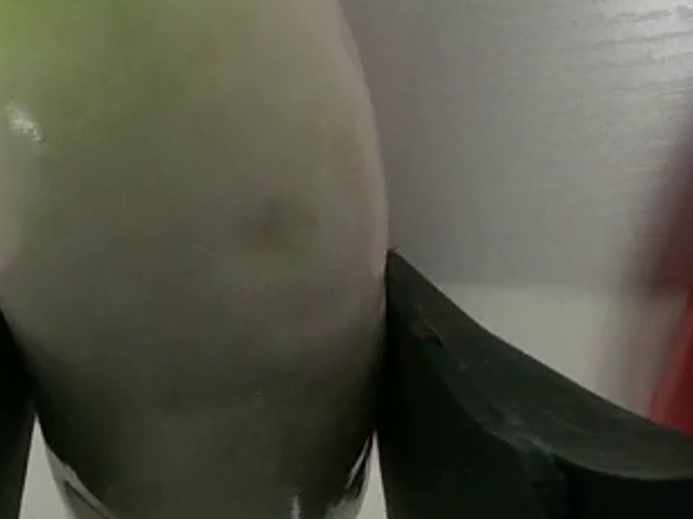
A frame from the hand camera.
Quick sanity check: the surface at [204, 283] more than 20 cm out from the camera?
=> No
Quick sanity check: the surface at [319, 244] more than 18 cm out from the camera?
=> No
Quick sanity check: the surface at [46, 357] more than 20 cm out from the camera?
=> No
